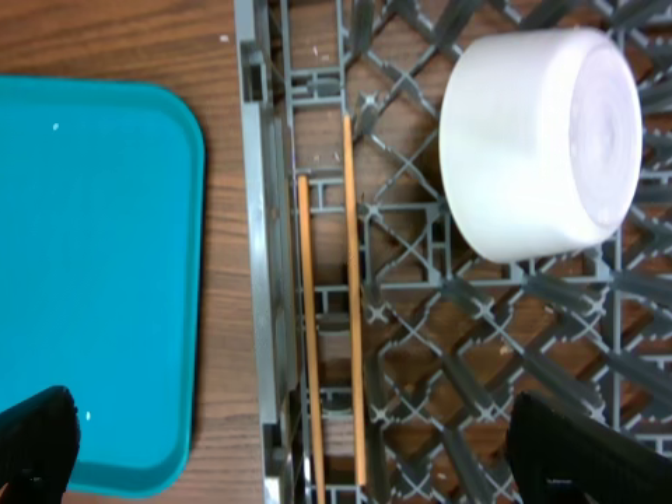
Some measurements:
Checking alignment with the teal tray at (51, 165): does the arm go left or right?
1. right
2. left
2.
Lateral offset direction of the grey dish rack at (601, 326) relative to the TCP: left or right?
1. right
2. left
1.
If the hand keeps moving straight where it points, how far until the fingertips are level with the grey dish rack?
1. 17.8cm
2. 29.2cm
1.
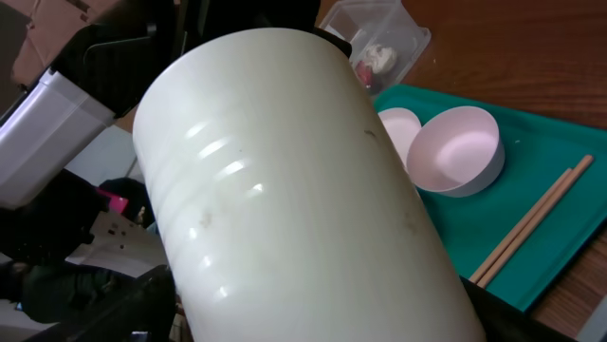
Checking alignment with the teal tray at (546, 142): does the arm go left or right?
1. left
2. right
2.
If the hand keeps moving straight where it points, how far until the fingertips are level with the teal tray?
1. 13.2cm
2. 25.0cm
2.
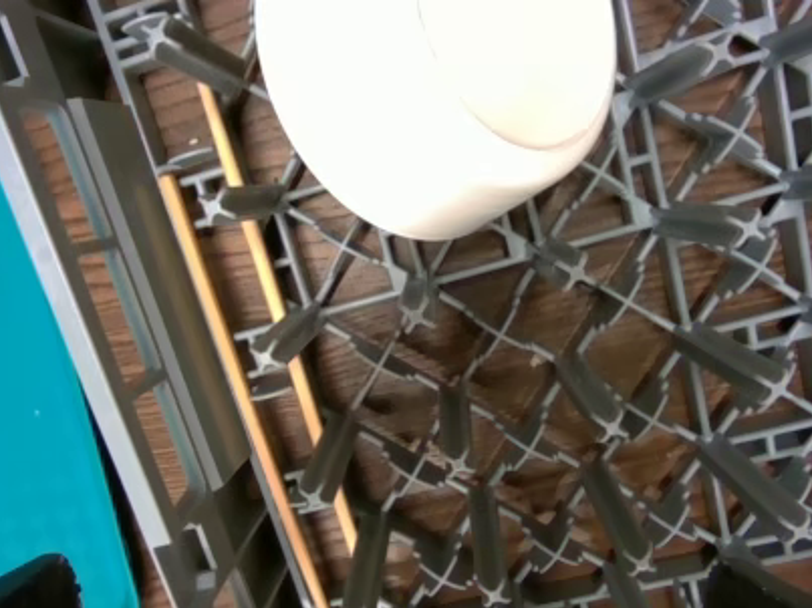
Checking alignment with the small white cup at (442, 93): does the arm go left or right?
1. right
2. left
1.
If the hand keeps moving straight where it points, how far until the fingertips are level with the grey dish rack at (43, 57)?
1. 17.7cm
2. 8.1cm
1.
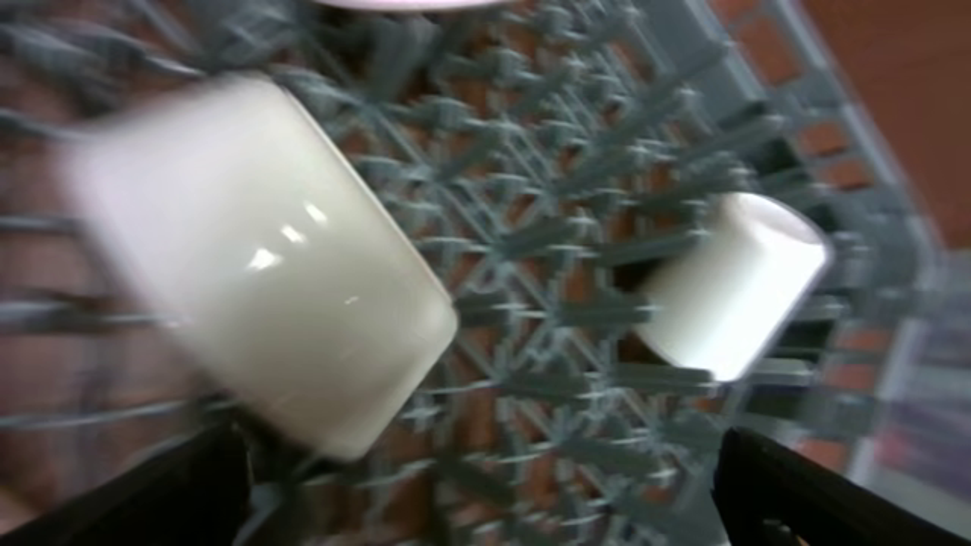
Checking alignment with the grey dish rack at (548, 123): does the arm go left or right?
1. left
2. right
2.
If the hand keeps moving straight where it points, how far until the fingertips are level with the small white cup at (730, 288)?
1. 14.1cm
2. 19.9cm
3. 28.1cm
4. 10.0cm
1.
